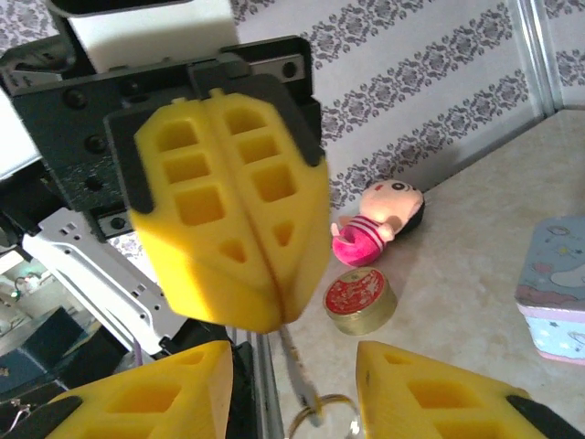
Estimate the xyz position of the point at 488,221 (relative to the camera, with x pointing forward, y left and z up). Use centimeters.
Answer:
(54.8, -30.0, 0.2)

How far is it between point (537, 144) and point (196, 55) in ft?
2.359

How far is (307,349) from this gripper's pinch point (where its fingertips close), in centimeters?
44.9

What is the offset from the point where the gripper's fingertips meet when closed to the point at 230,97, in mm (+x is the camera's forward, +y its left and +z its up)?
(11, 19, 72)

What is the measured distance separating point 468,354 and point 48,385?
0.695m

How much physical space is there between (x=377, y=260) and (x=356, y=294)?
12.7 cm

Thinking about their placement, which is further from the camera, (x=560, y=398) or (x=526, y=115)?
(x=526, y=115)

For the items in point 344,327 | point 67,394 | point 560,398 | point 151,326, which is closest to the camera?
point 67,394

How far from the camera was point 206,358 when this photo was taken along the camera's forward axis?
80mm

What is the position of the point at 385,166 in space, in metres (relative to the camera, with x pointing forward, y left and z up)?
(0.758, -0.195, 0.119)

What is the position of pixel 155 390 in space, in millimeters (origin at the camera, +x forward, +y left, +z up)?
(71, 27, -33)

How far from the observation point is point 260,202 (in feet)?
0.284

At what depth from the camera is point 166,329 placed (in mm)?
416

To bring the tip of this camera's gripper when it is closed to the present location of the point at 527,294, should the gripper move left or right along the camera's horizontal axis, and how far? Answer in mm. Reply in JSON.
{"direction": "right", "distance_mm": 211}

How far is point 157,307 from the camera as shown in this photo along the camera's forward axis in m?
0.424

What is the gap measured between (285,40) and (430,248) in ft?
1.624

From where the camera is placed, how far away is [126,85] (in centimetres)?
11.2

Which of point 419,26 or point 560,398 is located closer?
point 560,398

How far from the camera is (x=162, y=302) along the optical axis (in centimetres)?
42.5

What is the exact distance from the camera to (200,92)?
0.107 meters

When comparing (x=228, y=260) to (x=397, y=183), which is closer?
(x=228, y=260)

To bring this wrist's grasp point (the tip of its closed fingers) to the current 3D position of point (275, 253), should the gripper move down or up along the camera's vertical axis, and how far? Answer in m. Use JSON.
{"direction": "up", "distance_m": 0.029}

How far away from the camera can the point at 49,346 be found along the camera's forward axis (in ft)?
2.275

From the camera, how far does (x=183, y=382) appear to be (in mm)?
70

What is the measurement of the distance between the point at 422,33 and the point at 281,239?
2.420 feet

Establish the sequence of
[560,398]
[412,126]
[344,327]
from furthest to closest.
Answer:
[412,126]
[344,327]
[560,398]

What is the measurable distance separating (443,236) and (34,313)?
120.9 centimetres
